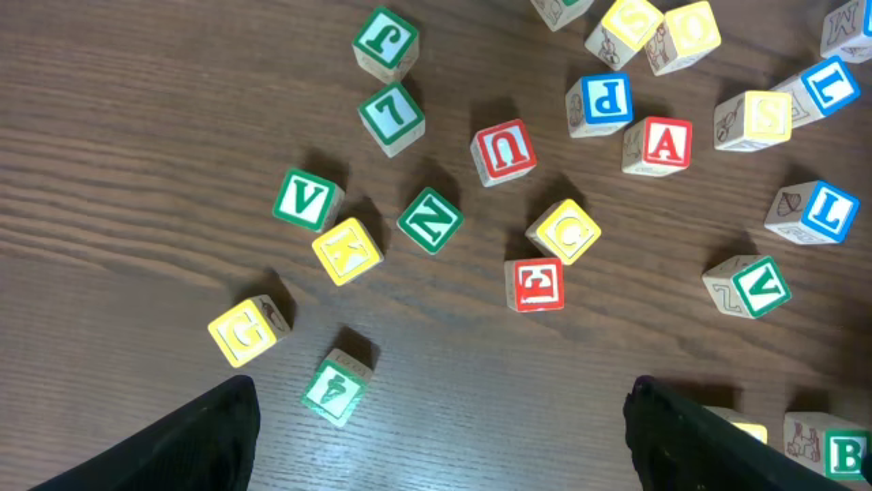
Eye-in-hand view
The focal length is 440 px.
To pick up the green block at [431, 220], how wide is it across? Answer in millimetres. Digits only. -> 30
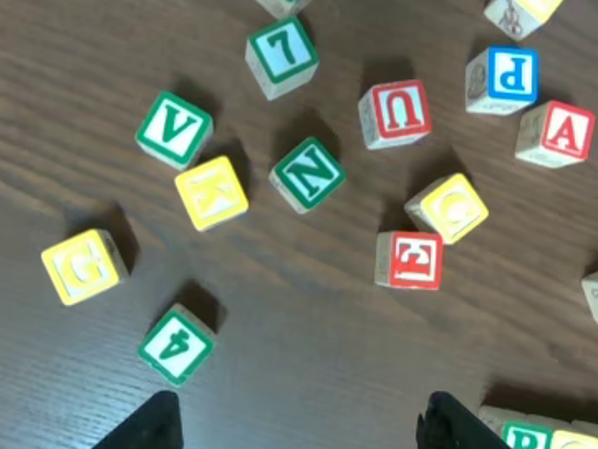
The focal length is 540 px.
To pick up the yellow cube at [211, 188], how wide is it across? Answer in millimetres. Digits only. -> 29
